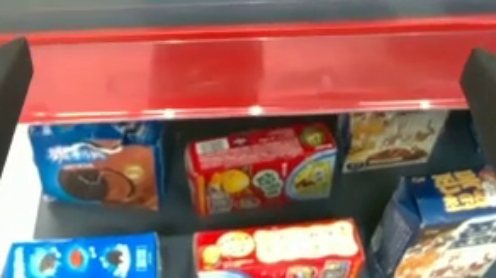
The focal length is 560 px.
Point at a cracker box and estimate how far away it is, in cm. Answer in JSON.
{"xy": [279, 263], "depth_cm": 47.3}
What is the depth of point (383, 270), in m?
0.504
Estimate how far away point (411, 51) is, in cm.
23.3
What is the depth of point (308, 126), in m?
0.542
